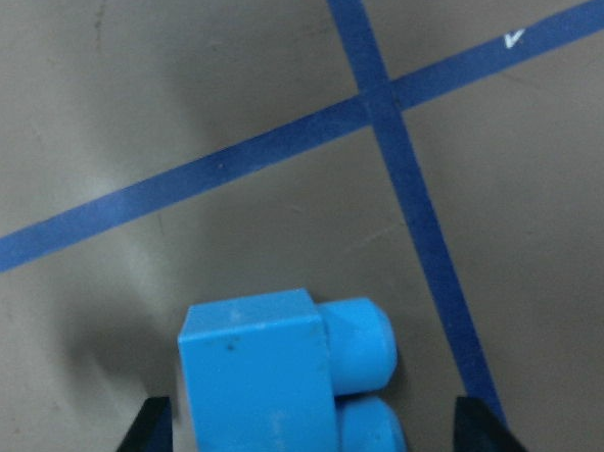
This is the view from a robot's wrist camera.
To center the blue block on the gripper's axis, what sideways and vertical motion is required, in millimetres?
15 left, 30 up
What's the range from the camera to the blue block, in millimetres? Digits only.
122
